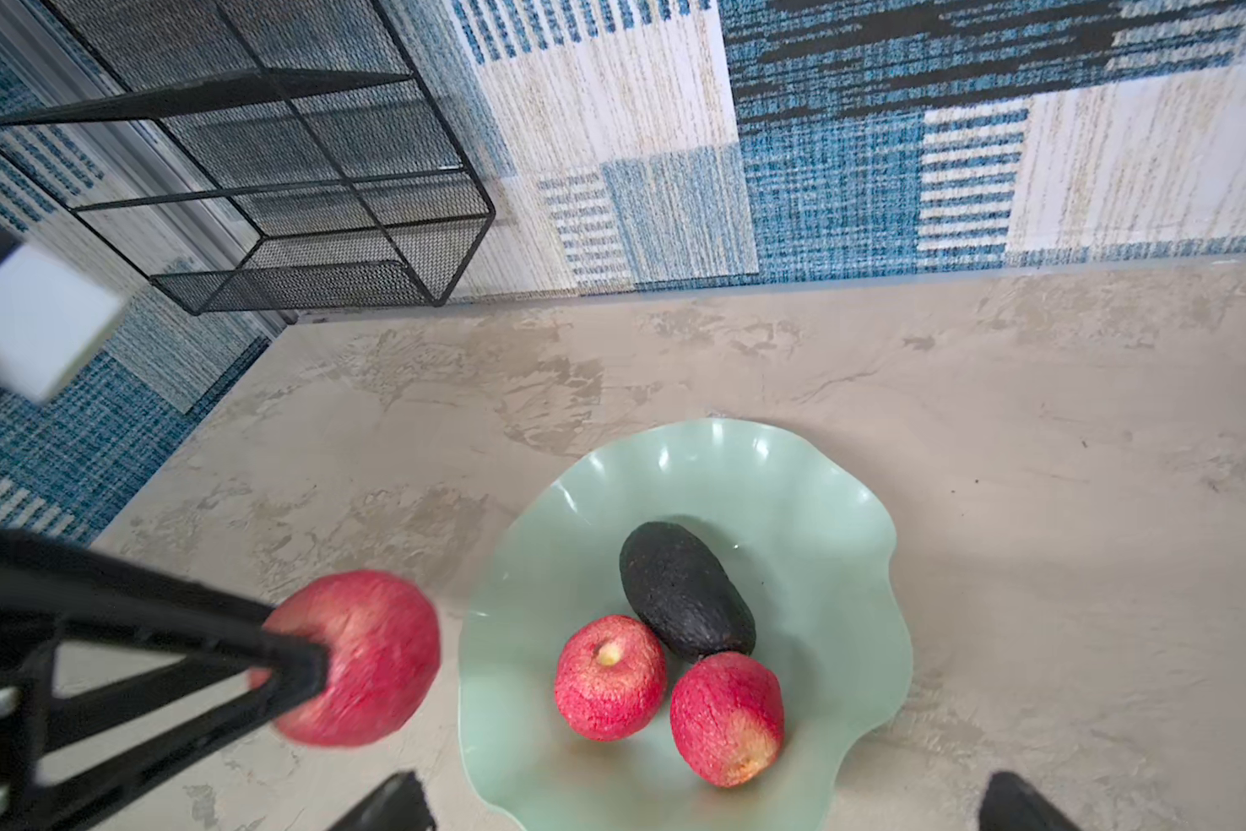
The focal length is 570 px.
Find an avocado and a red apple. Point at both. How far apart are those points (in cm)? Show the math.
Avocado: pixel (681, 594), depth ~ 29.4 cm
Red apple: pixel (614, 661), depth ~ 28.0 cm
Difference in the image plane ~ 4.3 cm
Depth difference = 29.4 - 28.0 = 1.4 cm
Total distance = sqrt(difference in the image plane**2 + depth difference**2) = sqrt(4.3**2 + 1.4**2) = 4.5 cm
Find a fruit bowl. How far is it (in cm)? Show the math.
Location: (614, 809)
Edges: (460, 687), (904, 624)
Size in the image = sqrt((904 - 460)**2 + (687 - 624)**2) = 448 px
Physical size ~ 21.1 cm
Depth = focal length * physical size / size in the image = 570 * 21.1 / 448 = 26.8 cm
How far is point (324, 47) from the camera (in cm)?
47.6
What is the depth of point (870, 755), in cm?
27.7
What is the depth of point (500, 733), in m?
0.274
